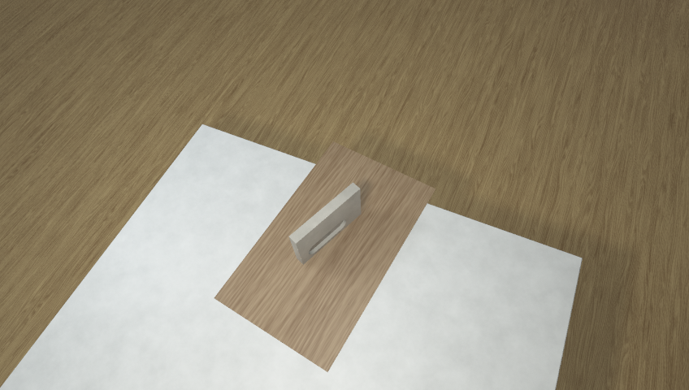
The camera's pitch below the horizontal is 59 degrees.
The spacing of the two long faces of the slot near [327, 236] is 0.04 metres.
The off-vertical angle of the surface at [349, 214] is 0 degrees.
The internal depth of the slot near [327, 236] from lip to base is 0.01 metres.
